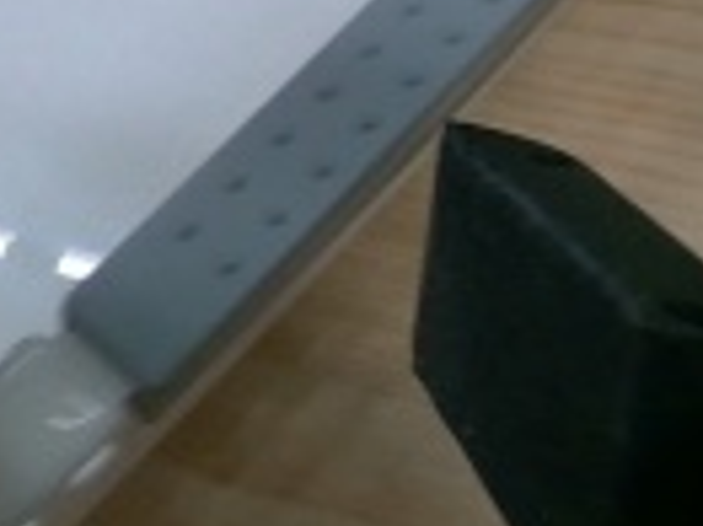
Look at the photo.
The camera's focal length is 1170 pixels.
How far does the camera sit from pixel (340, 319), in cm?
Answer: In camera coordinates, pixel (340, 319) has a depth of 18.6 centimetres.
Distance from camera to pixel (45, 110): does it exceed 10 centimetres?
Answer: Yes
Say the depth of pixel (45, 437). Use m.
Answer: The distance between the lens and pixel (45, 437) is 0.088 metres.
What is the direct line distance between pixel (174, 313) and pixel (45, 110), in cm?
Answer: The vector from pixel (174, 313) to pixel (45, 110) has a length of 11.6 centimetres.
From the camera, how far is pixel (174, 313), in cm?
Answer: From the lens, pixel (174, 313) is about 9.2 centimetres away.
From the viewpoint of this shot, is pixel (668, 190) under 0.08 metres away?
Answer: No
